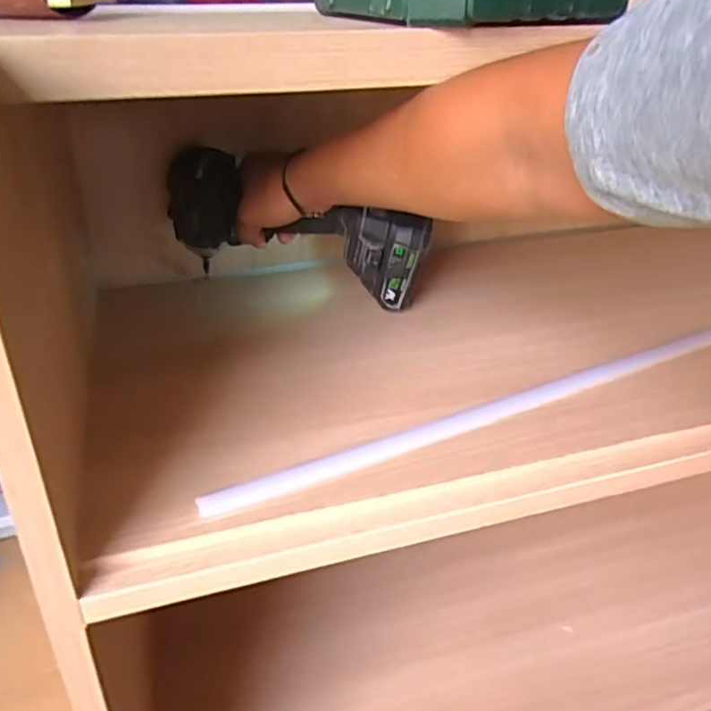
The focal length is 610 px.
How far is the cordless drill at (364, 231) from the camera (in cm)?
56.7
